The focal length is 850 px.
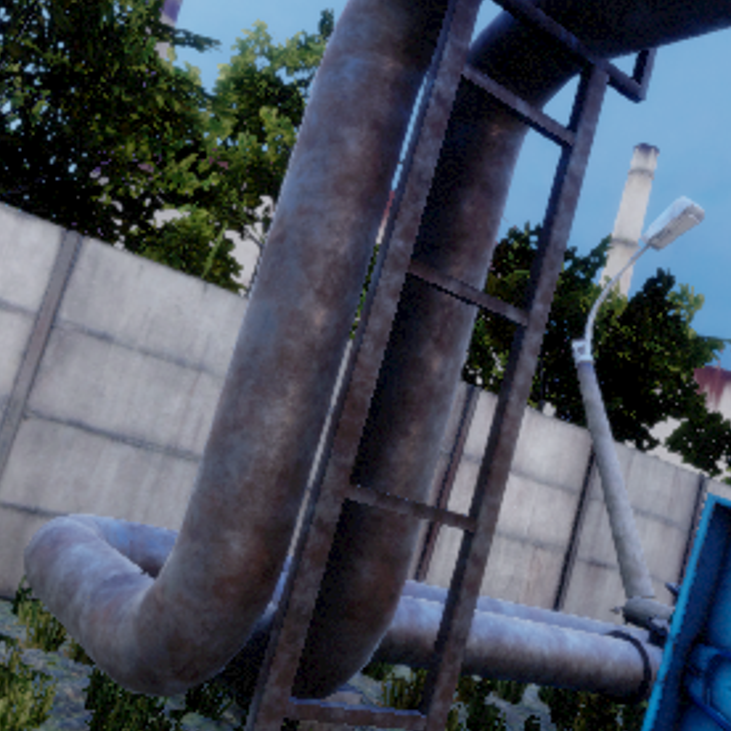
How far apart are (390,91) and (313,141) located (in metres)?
0.49

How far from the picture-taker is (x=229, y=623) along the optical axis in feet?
14.0

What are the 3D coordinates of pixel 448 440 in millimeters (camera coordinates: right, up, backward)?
(1051, -969, -11569)

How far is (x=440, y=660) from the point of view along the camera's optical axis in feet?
14.4

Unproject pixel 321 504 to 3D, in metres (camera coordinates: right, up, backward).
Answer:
(-0.21, -0.62, -3.86)

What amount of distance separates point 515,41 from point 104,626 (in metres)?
4.04

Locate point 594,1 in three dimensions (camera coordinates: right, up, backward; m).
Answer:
(1.17, 1.90, -4.46)

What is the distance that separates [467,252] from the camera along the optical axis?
4953 millimetres

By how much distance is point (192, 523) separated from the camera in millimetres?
4299

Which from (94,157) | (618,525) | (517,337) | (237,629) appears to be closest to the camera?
(237,629)

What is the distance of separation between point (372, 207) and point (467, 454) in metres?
7.84

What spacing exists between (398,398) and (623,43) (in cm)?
223

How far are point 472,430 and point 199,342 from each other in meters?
4.44

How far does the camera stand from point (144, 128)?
10979mm

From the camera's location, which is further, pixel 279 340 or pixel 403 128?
pixel 403 128

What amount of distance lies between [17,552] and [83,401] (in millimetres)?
1636

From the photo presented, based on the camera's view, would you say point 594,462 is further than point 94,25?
Yes

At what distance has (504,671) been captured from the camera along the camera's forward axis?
326 inches

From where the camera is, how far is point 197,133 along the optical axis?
1245cm

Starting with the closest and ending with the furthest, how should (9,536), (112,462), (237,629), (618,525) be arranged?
(237,629)
(9,536)
(112,462)
(618,525)

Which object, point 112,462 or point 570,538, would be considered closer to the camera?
point 112,462

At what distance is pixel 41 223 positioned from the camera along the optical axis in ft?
26.8

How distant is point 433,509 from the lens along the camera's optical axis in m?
4.27
